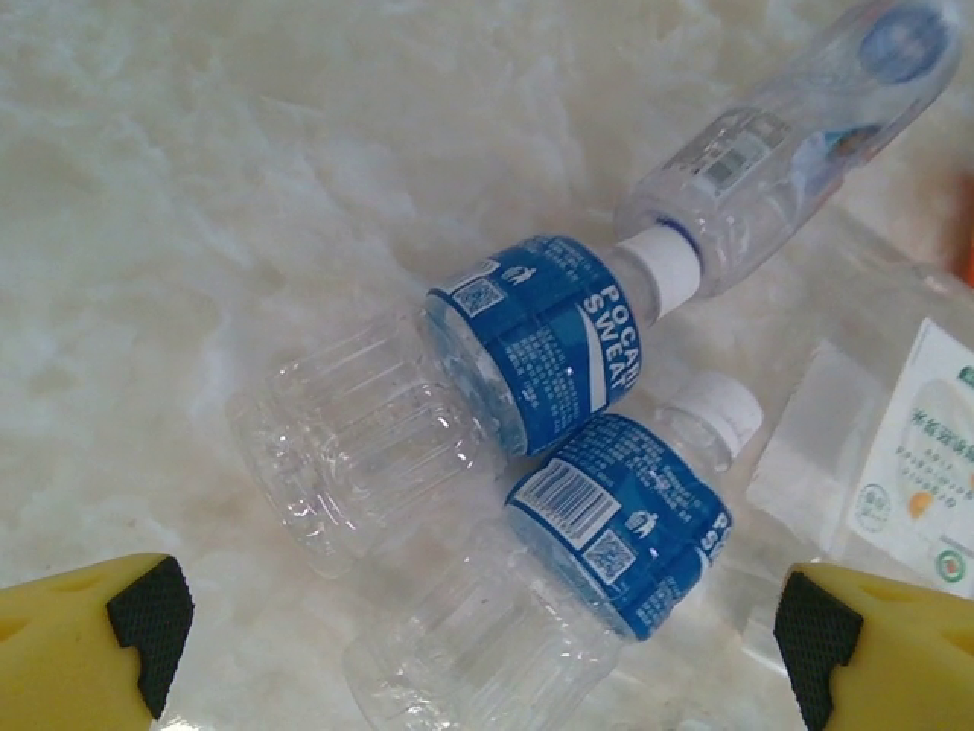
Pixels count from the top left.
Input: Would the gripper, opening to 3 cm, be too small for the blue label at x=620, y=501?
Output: yes
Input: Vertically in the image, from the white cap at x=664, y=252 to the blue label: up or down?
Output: down
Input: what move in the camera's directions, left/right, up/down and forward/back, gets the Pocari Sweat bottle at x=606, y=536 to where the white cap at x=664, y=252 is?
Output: right 2.7 cm, then up 8.9 cm, then forward 3.2 cm
